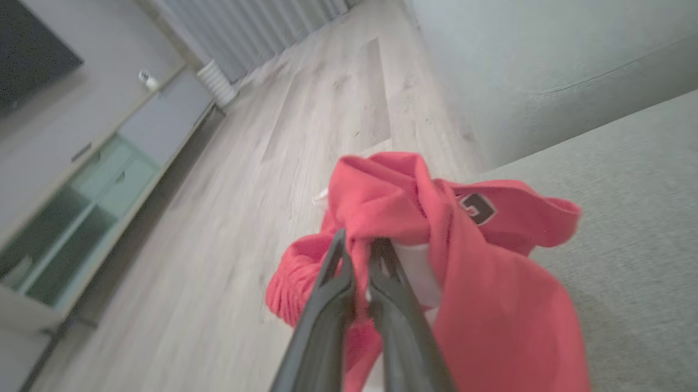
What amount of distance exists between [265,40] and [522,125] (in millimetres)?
3540

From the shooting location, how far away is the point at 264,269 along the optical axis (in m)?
1.03

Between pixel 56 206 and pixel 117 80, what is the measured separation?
4.185ft

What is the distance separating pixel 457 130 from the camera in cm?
99.1

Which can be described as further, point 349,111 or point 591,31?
point 349,111

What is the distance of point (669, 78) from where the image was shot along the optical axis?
0.35 m

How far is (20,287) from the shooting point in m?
1.28

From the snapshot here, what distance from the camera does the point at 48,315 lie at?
1.27 m

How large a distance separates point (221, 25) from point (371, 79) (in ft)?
8.22

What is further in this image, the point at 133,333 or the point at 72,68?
the point at 72,68

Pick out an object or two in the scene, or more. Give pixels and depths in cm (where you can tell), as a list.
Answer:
- TV cabinet (79, 197): 154.8 cm
- grey sofa seat (666, 222): 19.1 cm
- garment (494, 298)

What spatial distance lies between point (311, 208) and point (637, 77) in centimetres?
92.4

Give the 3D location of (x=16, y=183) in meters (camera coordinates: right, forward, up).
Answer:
(-1.725, 1.596, 0.068)

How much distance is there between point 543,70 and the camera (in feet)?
1.37

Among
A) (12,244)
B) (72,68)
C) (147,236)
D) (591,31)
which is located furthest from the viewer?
(72,68)

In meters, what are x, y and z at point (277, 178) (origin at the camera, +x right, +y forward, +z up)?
(-0.325, 1.435, 0.077)

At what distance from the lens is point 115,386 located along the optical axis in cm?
102.6

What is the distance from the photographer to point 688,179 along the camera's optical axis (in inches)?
7.91
